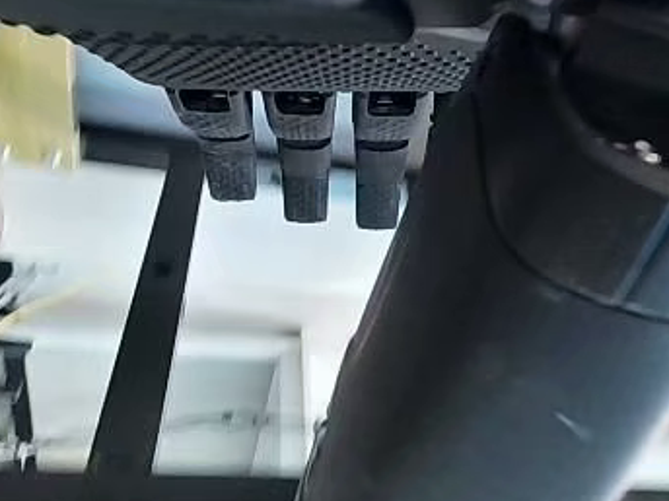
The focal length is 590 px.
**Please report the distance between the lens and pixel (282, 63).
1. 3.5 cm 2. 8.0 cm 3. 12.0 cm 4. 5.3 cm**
2

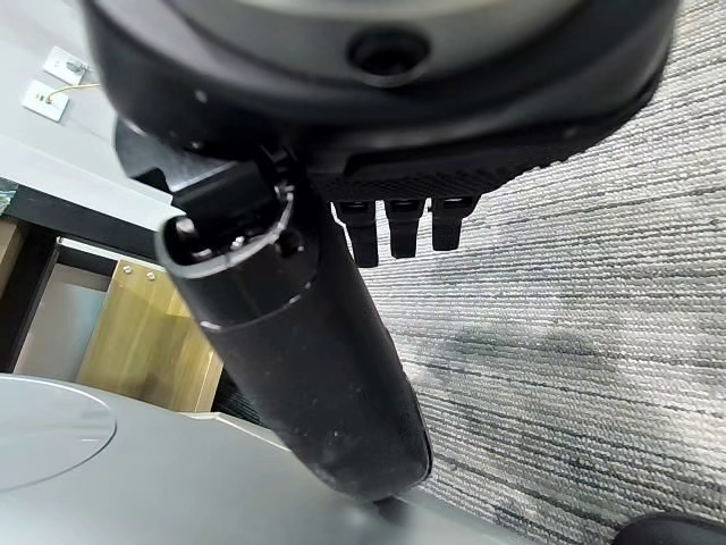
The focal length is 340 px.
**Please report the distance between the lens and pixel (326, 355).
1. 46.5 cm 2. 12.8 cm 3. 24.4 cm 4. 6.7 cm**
4

